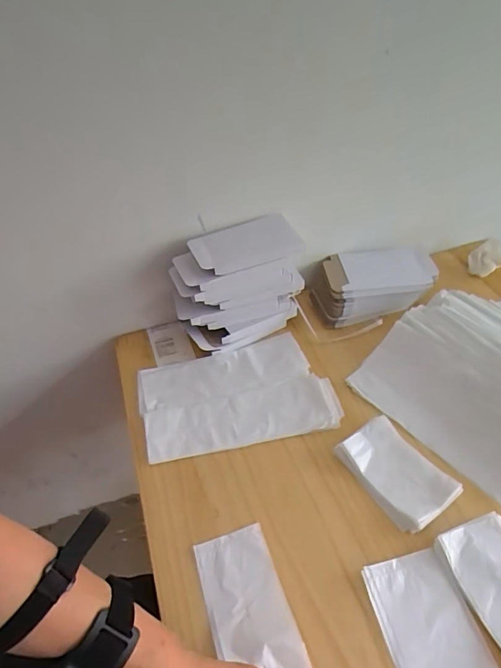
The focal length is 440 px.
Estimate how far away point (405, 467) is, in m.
0.520
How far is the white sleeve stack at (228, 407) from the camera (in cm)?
63.6
